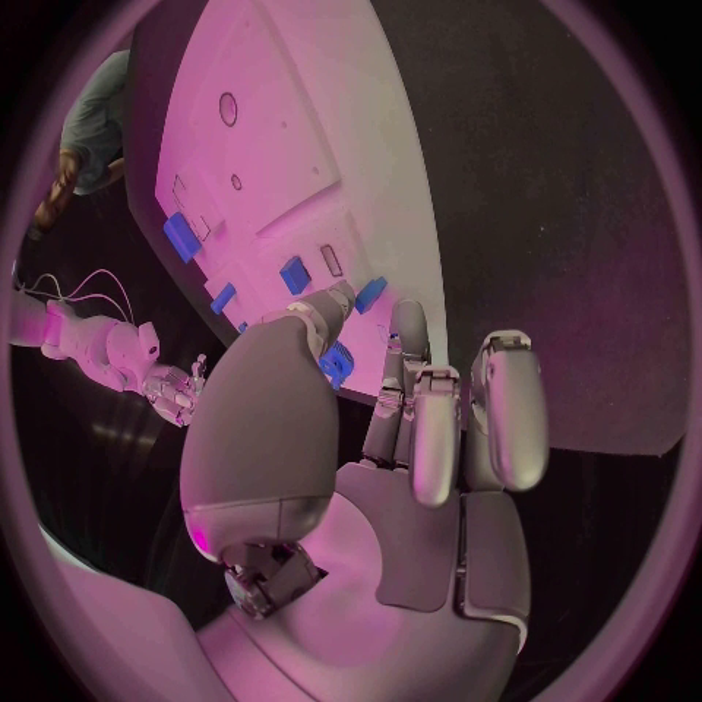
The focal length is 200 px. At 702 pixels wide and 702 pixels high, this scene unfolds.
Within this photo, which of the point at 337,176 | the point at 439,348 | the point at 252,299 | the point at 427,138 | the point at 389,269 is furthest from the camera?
the point at 252,299

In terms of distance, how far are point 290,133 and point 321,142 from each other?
0.076ft

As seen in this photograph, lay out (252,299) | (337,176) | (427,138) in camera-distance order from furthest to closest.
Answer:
(252,299) → (337,176) → (427,138)

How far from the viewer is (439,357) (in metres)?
0.192

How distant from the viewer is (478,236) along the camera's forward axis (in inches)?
4.15

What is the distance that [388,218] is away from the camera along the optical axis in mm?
123

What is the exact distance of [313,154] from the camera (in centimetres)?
10.2

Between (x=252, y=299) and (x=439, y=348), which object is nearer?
(x=439, y=348)

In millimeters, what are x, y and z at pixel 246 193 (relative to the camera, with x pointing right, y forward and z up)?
(-96, 142, 112)

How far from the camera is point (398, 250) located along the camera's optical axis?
13.6cm

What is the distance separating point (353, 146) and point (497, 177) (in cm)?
8.6

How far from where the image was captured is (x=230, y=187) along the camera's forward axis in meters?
0.144

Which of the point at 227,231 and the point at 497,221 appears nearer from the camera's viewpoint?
the point at 497,221

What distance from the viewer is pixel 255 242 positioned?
0.629 ft

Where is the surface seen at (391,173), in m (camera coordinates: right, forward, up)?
(0.022, 0.101, 0.086)

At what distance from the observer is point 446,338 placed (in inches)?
6.82

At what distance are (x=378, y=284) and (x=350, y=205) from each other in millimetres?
53

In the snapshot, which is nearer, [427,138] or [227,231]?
[427,138]

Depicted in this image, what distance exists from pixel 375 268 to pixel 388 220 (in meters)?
0.037

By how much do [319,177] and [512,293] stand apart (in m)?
0.150

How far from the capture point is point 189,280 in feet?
1.210

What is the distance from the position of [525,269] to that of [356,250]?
4.84 inches

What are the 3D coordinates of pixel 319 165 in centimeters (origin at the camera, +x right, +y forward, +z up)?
(-2.2, 10.7, 9.5)
